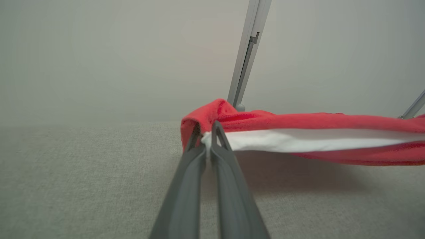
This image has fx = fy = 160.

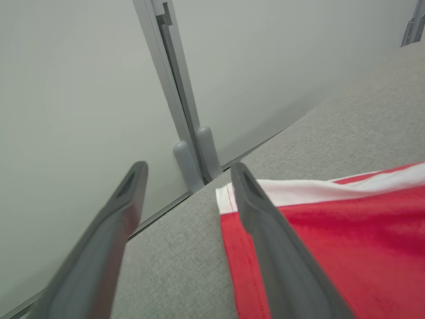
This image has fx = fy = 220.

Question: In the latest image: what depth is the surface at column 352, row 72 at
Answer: 72.6 cm.

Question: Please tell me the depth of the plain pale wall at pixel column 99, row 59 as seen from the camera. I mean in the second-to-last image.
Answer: Close to 43.0 cm.

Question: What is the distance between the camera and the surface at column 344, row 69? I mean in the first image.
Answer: I'd say 59.1 cm.

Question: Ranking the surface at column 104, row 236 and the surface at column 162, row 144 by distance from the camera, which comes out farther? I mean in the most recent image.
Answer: It would be the surface at column 162, row 144.

